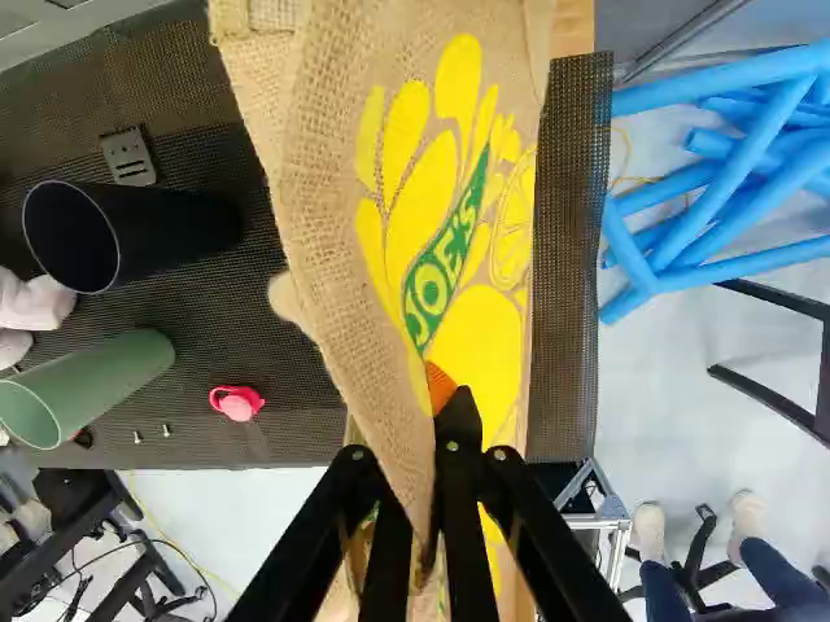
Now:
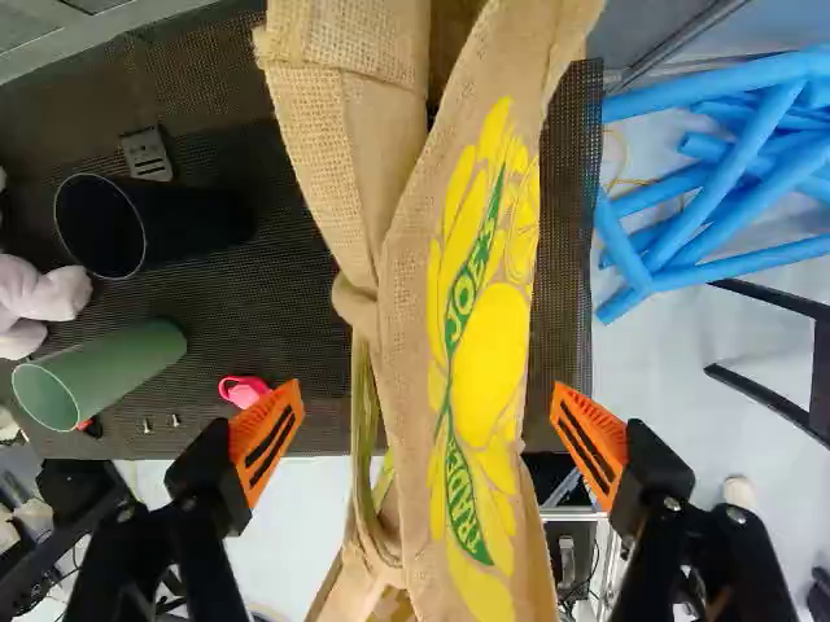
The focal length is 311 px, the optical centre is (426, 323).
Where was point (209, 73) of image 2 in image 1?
[192, 69]
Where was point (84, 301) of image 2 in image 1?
[69, 309]
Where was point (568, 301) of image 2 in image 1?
[573, 309]
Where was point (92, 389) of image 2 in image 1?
[74, 403]
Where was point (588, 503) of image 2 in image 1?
[591, 510]
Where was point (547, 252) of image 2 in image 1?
[549, 256]
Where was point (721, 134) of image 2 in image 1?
[728, 130]
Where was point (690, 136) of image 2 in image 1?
[696, 133]
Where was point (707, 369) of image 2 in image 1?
[710, 370]
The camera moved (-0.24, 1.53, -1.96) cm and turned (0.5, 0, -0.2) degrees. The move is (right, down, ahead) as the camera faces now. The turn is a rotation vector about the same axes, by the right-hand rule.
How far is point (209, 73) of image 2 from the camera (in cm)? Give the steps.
Match in image 1: (192, 69)
Lens distortion: too large to triangulate
Estimated depth ≈ 35.0 cm
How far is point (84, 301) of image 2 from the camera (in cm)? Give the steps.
Match in image 1: (69, 309)
Lens distortion: too large to triangulate
Estimated depth ≈ 44.1 cm
